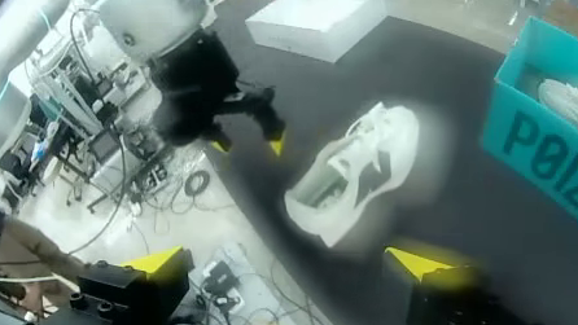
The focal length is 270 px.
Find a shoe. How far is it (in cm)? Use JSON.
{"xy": [367, 163], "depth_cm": 40.2}
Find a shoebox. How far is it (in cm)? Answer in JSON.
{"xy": [315, 21], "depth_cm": 68.7}
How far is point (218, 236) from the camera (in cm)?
141.6
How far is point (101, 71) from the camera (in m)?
3.189
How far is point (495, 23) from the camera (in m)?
1.594
